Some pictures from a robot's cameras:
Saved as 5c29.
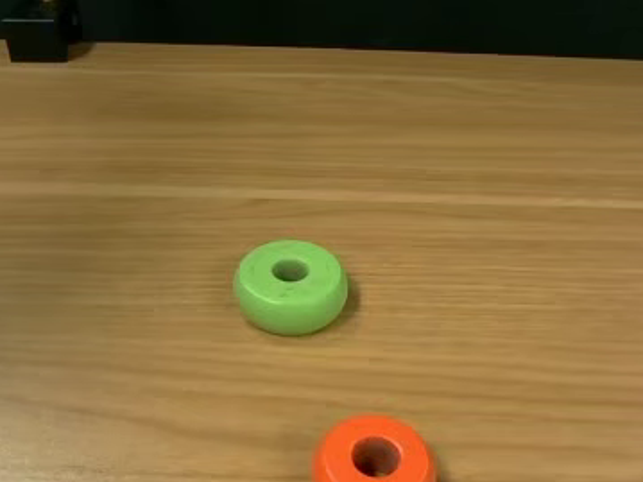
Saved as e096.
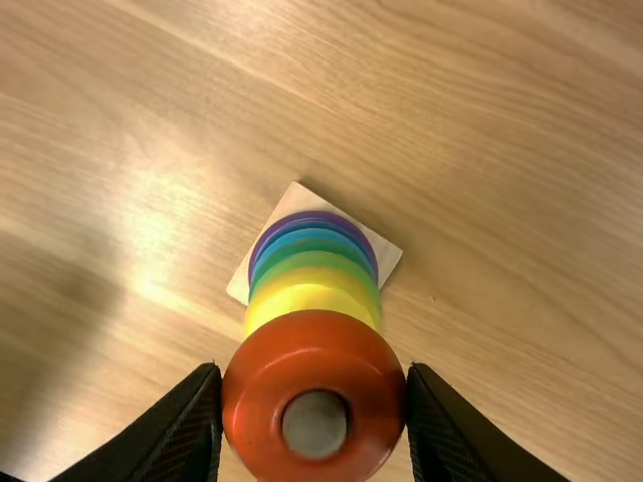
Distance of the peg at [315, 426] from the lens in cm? 8.3 cm
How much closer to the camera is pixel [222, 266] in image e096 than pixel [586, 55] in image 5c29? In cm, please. 43.0 cm
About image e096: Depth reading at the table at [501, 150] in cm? 25.7 cm
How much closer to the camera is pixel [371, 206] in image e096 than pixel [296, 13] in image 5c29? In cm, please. 44.2 cm
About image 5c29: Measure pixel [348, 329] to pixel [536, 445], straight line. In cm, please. 9.7 cm
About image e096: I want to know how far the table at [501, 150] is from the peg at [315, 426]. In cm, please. 23.5 cm
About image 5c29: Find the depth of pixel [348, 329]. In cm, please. 32.3 cm
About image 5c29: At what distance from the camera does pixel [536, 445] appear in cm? 27.2 cm
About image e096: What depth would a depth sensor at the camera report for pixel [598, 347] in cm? 27.7 cm
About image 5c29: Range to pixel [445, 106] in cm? 51.5 cm
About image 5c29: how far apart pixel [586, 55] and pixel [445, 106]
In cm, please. 26.7 cm
